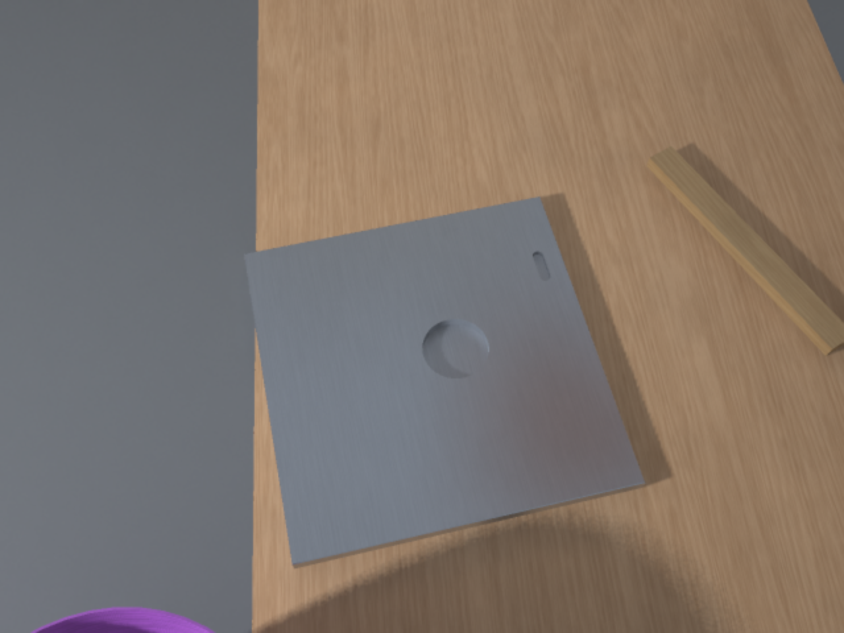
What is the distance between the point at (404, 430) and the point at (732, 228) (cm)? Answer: 23.3
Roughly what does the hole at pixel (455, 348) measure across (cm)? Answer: 3.7
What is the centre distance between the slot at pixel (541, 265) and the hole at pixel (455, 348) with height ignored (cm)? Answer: 7.4
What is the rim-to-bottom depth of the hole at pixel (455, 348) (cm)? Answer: 0.6
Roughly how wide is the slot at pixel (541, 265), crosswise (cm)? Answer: 0.6
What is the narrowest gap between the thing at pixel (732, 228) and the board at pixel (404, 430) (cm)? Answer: 7.7
